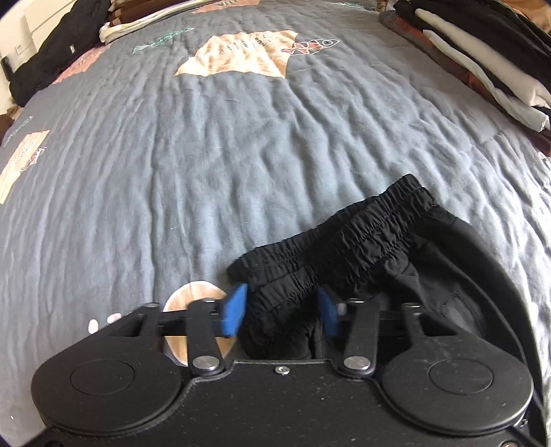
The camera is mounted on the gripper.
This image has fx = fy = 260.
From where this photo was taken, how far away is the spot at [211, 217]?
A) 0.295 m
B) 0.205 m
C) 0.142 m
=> B) 0.205 m
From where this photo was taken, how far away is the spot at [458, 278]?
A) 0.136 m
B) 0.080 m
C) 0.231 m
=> A) 0.136 m
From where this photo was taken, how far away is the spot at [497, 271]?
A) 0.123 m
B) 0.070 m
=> A) 0.123 m
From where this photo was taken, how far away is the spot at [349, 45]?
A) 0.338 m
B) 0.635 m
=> A) 0.338 m
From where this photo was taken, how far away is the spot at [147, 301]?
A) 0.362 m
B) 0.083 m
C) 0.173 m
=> C) 0.173 m
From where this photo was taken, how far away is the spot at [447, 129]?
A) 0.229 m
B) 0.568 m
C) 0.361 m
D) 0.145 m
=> A) 0.229 m
